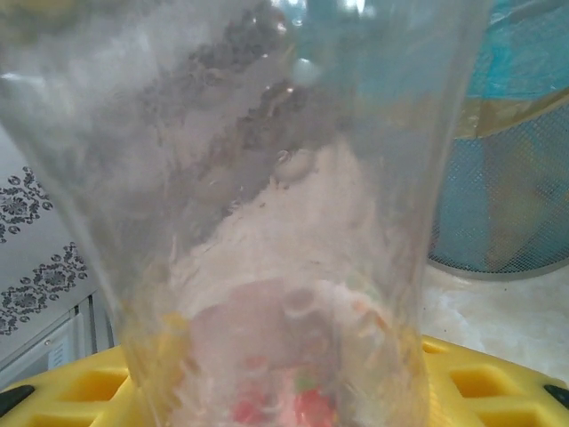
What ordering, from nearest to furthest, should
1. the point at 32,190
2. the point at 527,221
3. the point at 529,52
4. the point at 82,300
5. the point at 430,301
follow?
the point at 529,52 < the point at 527,221 < the point at 430,301 < the point at 32,190 < the point at 82,300

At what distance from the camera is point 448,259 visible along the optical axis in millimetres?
360

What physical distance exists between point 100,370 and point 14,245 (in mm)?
596

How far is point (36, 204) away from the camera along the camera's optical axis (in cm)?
52.1

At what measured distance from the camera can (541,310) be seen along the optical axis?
324 mm

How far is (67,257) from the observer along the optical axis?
58.3 centimetres

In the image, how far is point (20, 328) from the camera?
602mm

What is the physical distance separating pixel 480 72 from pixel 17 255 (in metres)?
0.65

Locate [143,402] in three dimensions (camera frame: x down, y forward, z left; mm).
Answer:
(35, 65, 27)

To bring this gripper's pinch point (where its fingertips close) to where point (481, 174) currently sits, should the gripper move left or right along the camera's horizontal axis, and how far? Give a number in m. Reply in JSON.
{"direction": "right", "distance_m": 0.152}

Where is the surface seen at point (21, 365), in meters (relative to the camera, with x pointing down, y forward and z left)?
(0.251, 0.586, 0.446)

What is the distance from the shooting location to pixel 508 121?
7.92 inches

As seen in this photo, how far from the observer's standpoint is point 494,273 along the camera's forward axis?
34.6cm

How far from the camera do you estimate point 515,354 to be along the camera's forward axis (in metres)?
0.31

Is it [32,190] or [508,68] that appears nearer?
[508,68]

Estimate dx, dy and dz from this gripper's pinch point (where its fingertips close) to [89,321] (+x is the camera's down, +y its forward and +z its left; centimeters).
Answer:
(14.2, 49.5, 33.2)

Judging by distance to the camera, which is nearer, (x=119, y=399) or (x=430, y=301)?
(x=119, y=399)

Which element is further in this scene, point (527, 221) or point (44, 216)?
point (44, 216)

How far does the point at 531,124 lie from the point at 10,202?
2.052ft

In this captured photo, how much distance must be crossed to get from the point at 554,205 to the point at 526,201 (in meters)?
0.03

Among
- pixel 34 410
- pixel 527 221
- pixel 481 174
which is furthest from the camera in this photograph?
pixel 527 221

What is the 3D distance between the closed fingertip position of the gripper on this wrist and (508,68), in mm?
179

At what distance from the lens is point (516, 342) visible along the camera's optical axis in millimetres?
315

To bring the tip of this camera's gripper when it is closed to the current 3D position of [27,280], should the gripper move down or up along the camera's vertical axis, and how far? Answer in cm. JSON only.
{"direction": "down", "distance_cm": 6.9}

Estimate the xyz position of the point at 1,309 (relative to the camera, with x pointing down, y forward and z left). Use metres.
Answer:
(0.151, 0.568, 0.465)

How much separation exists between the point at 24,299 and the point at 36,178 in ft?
0.73

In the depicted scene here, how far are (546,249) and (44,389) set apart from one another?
374mm
